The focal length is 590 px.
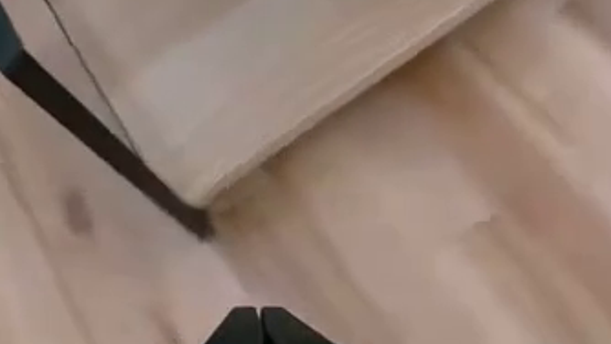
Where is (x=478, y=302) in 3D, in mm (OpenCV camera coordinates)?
(81, 63, 297)

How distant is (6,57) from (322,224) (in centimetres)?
19.1

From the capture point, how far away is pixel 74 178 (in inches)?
14.56

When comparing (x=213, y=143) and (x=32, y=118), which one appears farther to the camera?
(x=32, y=118)

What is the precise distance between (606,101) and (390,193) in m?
0.114

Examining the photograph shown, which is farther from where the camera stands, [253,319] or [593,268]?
[593,268]

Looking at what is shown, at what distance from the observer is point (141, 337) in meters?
0.317

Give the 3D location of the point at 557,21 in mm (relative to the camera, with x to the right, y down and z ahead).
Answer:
(132, -79, 354)

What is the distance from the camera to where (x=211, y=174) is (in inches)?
11.82

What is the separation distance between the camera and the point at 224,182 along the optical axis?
0.301 metres

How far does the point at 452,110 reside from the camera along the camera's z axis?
342mm

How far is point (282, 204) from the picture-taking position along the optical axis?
1.105 feet

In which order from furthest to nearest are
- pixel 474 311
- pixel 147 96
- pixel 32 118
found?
pixel 32 118 > pixel 147 96 > pixel 474 311

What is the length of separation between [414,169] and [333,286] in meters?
0.076

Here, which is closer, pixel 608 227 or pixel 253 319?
pixel 253 319

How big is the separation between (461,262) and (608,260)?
63 millimetres

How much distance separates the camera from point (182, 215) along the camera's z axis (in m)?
0.317

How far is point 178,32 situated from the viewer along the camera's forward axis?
34.3 cm

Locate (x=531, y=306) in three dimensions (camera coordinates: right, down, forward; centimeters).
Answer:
(10.4, 6.3, 29.3)

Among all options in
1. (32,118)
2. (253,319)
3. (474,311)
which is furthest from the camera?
(32,118)

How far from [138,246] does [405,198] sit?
0.502 ft

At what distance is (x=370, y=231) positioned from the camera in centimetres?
32.1

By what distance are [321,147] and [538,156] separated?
0.110 meters
